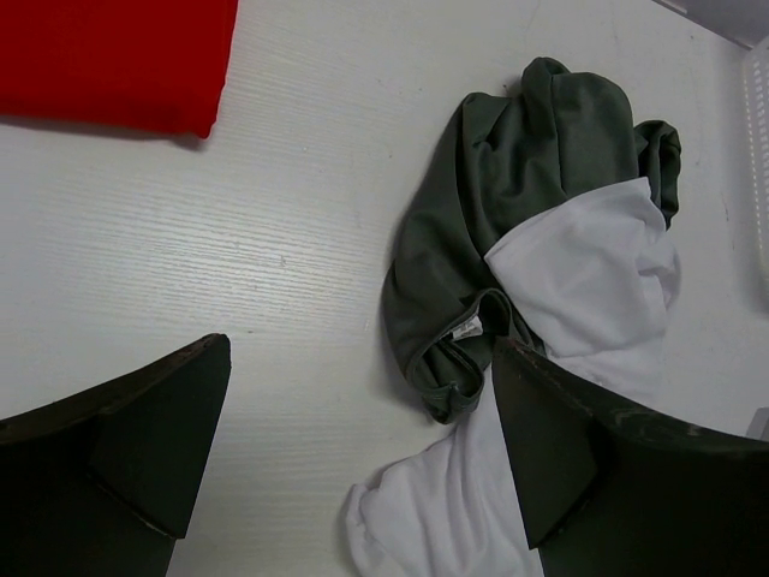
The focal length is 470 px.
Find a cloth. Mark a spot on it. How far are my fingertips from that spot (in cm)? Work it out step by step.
Where the fingertips would meet: at (358, 346), depth ≈ 14.9 cm
Cloth: at (524, 153), depth ≈ 36.7 cm
Ahead = object depth − fingertip depth = 36.7 − 14.9 = 21.8 cm
Right of the fingertips ≈ 12.2 cm
Down from the fingertips ≈ -12.6 cm
Total distance = √(ahead² + right² + down²) = √(21.8² + 12.2² + (-12.6)²) = 28.0 cm
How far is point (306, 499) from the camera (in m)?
0.31
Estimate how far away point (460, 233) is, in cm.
34.0
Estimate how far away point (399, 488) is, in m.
0.33
